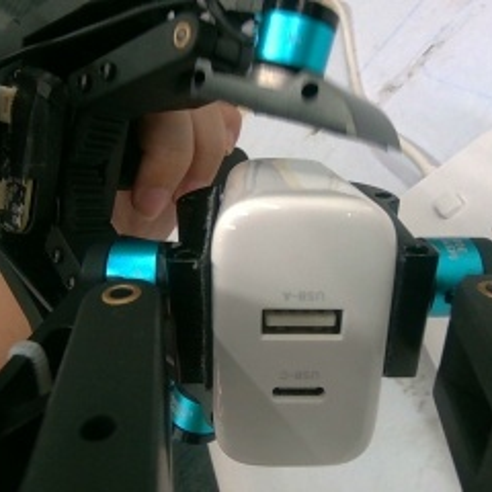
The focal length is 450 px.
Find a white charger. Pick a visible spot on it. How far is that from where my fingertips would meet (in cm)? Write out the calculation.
Where the fingertips would meet: pixel (282, 271), depth ≈ 11.2 cm
White charger: pixel (304, 308), depth ≈ 8.4 cm
Forward = object depth - fingertip depth = 8.4 - 11.2 = -2.8 cm
Right of the fingertips ≈ 0.2 cm
Down from the fingertips ≈ 0.5 cm
Distance = √(forward² + right² + down²) = √((-2.8)² + 0.2² + 0.5²) = 2.9 cm
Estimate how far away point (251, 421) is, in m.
0.091
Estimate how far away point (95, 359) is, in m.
0.061
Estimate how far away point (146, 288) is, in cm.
7.9
